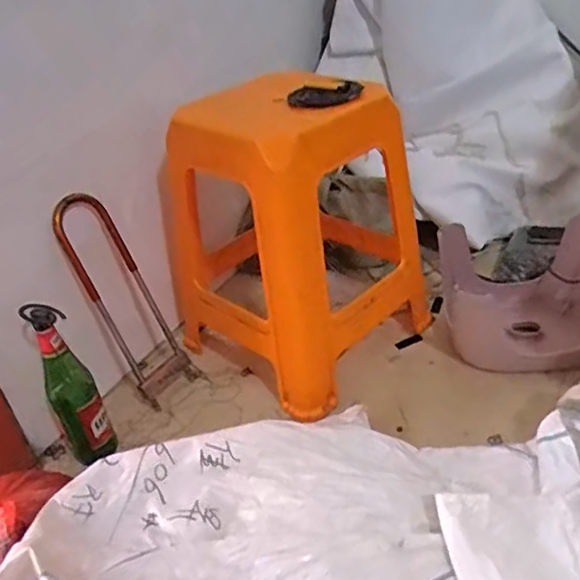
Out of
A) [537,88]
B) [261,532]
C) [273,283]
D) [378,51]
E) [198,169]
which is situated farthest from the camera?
[378,51]

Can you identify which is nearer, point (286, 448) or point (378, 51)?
point (286, 448)

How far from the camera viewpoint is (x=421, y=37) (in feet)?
4.604

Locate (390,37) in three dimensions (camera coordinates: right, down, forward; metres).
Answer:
(0.237, -0.594, 1.417)

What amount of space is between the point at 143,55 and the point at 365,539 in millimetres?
874

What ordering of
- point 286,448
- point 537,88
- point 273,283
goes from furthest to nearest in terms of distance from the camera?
point 537,88, point 273,283, point 286,448

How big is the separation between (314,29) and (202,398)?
42.54 inches

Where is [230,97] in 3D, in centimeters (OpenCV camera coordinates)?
(-11.1, -35.9, 112.6)

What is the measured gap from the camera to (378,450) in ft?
2.623

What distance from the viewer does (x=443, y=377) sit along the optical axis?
1.050 meters

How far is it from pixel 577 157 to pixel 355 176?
0.502 m

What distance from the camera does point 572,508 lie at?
764mm

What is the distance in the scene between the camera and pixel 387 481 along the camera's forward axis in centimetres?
77.2

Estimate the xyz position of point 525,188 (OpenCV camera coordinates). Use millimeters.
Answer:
(534, -231, 1366)

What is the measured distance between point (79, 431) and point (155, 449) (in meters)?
0.206

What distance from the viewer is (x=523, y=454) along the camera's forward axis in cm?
87.1

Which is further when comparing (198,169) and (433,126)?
(433,126)

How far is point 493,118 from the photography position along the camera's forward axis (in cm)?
135.8

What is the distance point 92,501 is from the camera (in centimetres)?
76.7

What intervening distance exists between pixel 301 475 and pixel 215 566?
0.513 feet

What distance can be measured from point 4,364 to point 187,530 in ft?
1.896

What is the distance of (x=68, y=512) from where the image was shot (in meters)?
0.752
